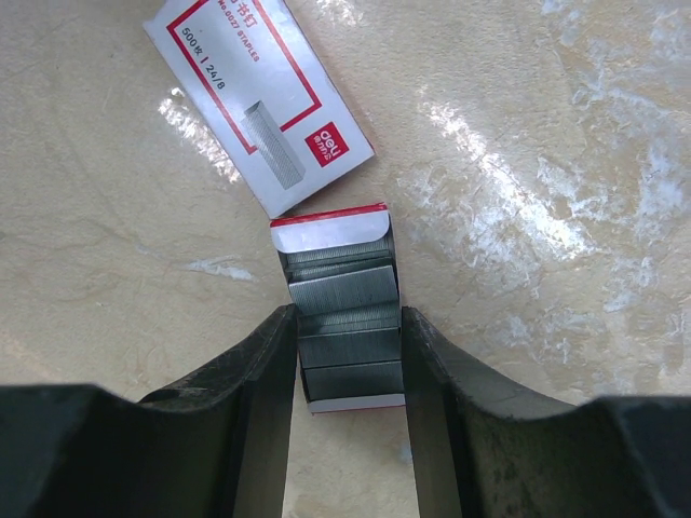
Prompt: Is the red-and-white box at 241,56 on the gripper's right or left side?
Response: Left

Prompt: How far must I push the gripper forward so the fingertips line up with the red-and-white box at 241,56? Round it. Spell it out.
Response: Four centimetres

